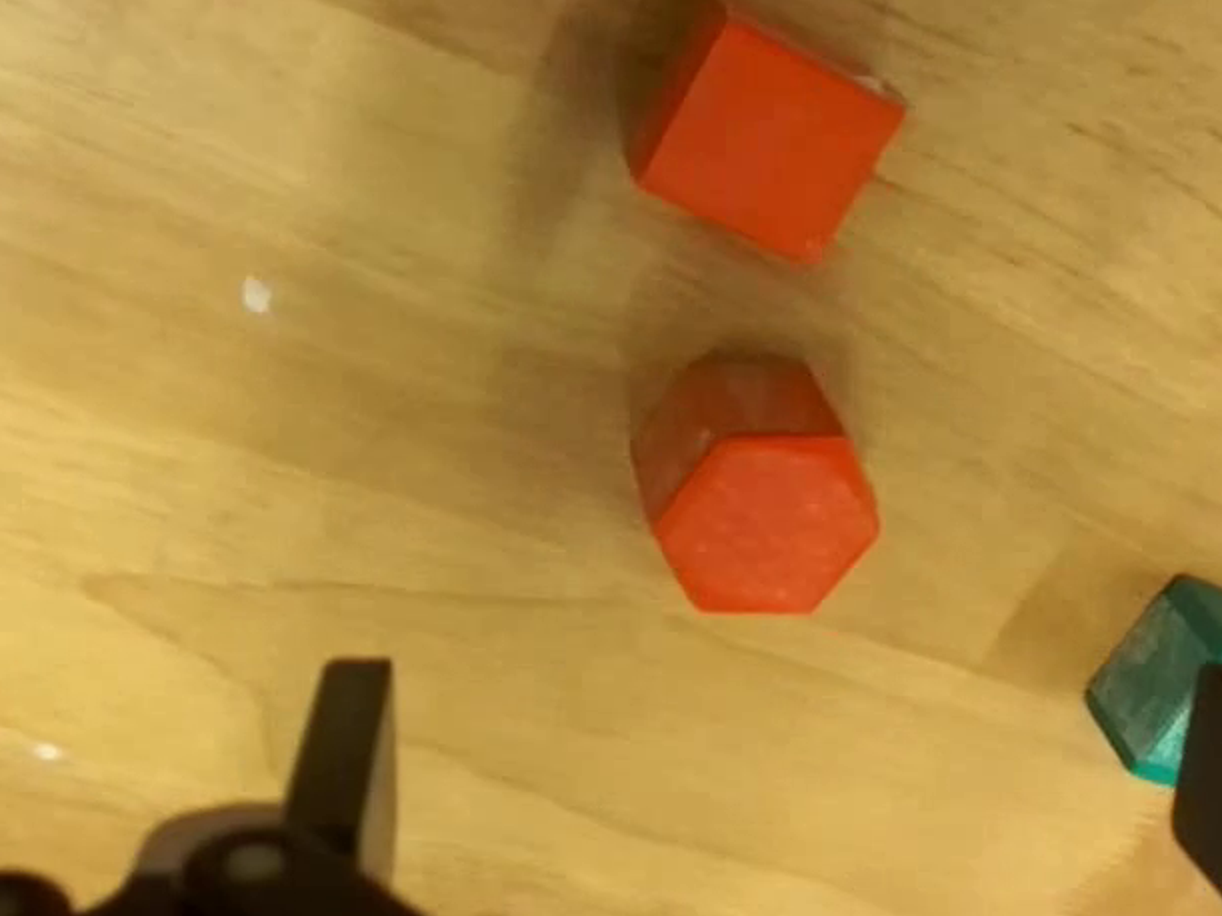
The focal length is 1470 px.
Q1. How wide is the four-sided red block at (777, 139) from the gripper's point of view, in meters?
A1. 0.034

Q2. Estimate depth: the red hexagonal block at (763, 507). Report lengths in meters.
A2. 0.237

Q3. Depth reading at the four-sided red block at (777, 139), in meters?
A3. 0.217

